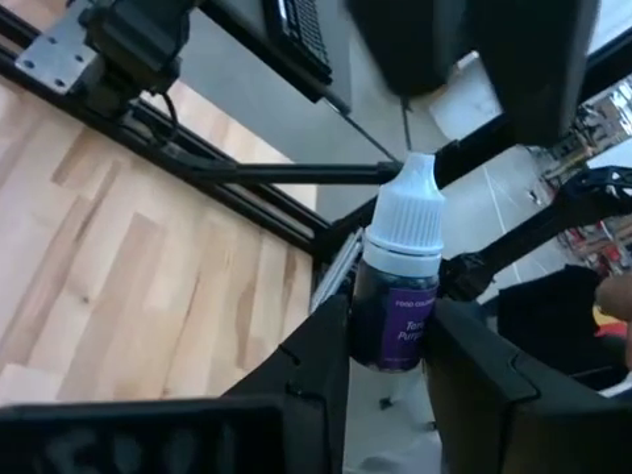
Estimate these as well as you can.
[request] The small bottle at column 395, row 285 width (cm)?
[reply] I'd estimate 1.7 cm.
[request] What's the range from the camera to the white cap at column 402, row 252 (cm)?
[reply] Around 8.8 cm.
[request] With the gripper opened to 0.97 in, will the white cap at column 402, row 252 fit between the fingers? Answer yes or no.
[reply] Yes.
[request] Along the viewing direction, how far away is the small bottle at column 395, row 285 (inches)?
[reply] The camera is 3.5 in from the small bottle at column 395, row 285.
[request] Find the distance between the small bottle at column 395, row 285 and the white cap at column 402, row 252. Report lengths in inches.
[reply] That's roughly 0.3 in.
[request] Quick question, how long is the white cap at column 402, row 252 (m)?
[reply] Around 0.027 m long.
